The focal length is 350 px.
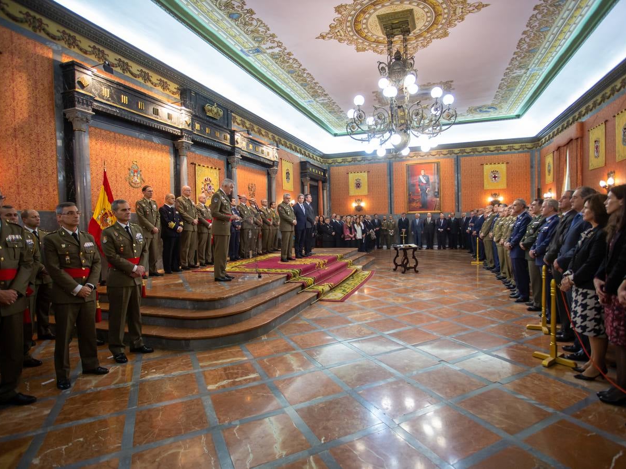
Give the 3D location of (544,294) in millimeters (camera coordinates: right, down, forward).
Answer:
(2523, 650, 3683)

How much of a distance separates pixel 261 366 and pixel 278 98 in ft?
30.3

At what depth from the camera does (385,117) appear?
25.0 ft

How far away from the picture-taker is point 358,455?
190 centimetres

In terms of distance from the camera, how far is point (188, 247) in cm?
706

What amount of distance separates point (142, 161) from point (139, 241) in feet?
12.7

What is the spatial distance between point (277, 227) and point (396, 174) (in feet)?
26.7

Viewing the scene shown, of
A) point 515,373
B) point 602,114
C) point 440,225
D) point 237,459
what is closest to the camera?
point 237,459

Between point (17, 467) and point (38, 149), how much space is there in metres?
4.65

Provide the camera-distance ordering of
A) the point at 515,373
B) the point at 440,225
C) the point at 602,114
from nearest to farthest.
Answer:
the point at 515,373, the point at 602,114, the point at 440,225

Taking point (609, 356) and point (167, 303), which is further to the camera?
point (167, 303)

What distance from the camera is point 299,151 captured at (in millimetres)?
13979

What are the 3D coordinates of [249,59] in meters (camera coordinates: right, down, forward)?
(-1.46, -4.08, 8.11)

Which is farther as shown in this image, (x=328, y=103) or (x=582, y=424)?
(x=328, y=103)

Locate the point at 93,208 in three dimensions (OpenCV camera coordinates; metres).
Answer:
(-3.54, -0.43, 5.72)

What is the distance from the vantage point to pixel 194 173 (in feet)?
26.8

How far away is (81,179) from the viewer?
5465mm

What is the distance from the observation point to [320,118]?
43.7 feet

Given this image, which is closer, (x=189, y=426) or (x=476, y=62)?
(x=189, y=426)

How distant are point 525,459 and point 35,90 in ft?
22.5

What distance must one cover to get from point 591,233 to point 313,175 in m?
12.3

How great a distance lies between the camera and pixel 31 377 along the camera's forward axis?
3140mm

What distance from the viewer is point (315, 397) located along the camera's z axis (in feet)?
8.40
